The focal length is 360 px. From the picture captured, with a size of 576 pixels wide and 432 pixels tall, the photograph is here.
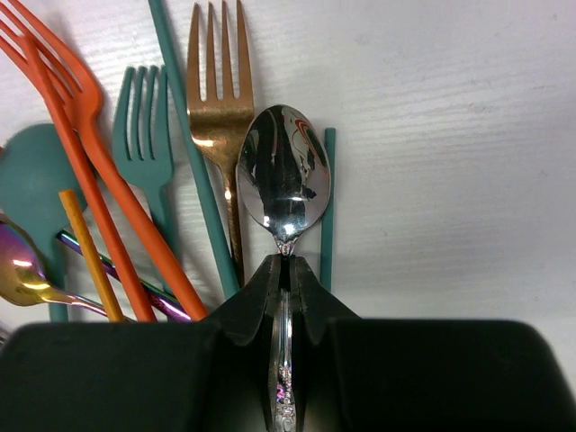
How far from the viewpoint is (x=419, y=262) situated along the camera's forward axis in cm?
14.9

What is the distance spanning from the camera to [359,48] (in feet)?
0.431

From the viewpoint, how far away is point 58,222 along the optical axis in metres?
0.147

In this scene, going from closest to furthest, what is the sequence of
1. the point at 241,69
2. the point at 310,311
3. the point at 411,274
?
1. the point at 310,311
2. the point at 241,69
3. the point at 411,274

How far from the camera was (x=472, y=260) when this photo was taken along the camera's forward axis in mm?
147

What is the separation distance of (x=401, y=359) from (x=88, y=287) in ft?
0.548

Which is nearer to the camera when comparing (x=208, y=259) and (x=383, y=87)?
(x=383, y=87)

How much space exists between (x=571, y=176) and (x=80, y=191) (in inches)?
7.72

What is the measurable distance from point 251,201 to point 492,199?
9.6 cm

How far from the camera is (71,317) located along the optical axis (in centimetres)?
16.7

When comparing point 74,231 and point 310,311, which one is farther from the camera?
point 74,231

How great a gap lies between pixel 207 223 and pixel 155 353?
11.5cm

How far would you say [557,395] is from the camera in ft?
0.097

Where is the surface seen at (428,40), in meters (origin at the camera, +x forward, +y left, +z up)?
(0.129, -0.053, 0.064)

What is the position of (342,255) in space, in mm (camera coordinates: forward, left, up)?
(151, -24, -17)

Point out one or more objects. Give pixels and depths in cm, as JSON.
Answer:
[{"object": "gold fork", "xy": [219, 108], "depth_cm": 12.9}, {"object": "silver spoon", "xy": [283, 175], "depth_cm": 12.4}]

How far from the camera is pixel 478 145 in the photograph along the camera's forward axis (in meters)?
0.136

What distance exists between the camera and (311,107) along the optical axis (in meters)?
0.138
